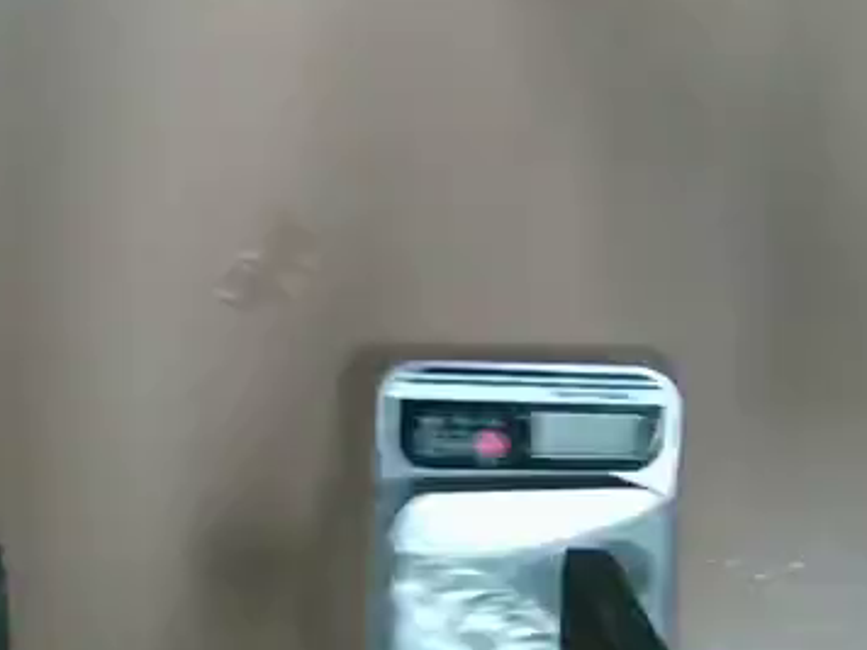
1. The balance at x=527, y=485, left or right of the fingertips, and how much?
It's 9.4 cm to the right.
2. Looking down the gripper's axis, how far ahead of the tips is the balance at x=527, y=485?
29.5 cm more.
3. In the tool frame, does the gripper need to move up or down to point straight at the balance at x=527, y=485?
Move the gripper down.
